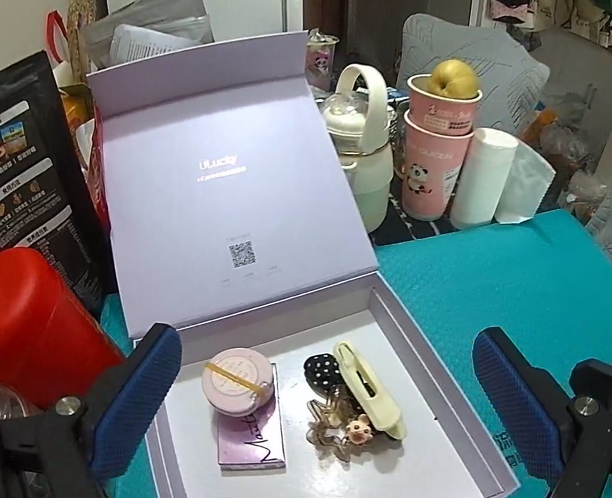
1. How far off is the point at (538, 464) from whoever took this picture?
About 0.062 meters.
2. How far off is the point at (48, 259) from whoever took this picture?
About 0.271 meters.
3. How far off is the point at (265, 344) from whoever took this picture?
About 0.330 meters.
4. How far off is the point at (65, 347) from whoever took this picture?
About 0.213 meters.
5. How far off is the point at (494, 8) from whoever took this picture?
About 1.356 meters.
